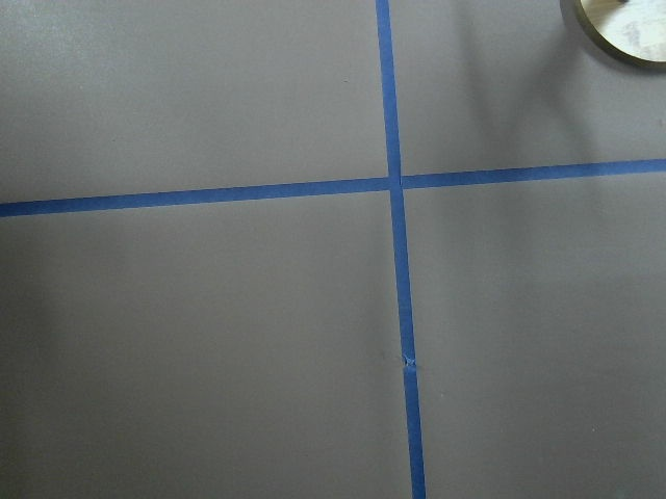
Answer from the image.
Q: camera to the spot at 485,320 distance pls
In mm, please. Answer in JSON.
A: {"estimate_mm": 359}
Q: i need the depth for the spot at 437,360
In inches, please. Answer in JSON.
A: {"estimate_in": 14.1}
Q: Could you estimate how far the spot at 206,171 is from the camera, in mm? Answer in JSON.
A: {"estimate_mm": 357}
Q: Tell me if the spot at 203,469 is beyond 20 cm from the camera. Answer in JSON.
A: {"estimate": true}
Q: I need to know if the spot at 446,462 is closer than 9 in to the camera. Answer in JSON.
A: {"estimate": false}
